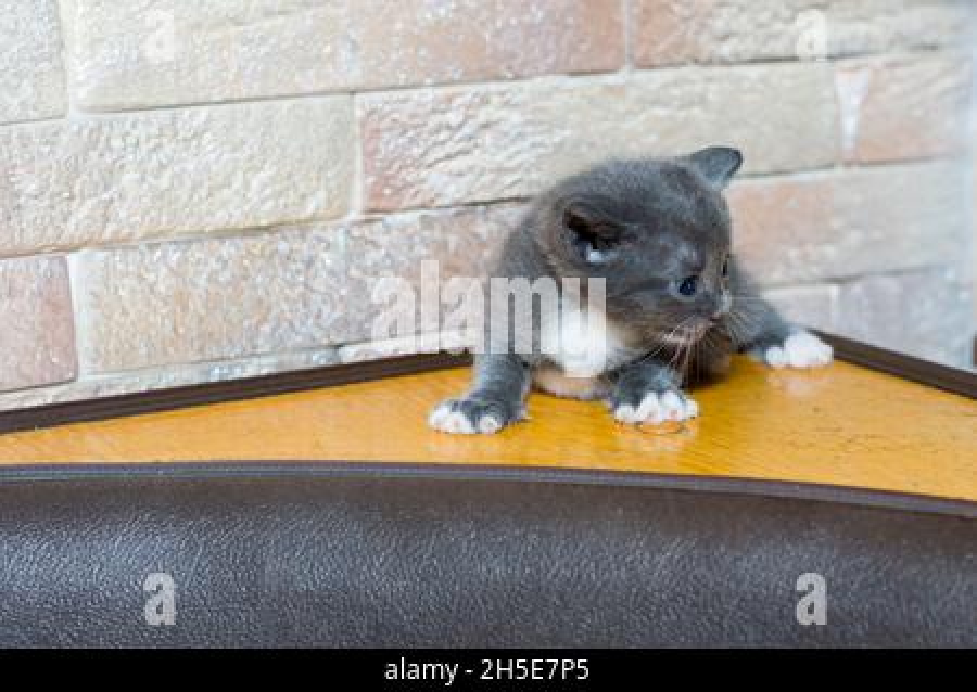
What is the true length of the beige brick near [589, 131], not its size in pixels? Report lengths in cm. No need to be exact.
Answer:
20 centimeters
